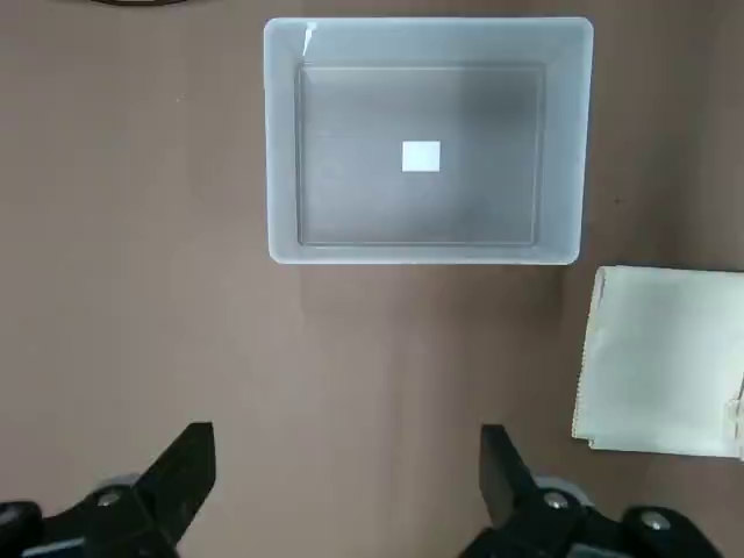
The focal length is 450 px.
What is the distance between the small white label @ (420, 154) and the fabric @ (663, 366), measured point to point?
409 millimeters.
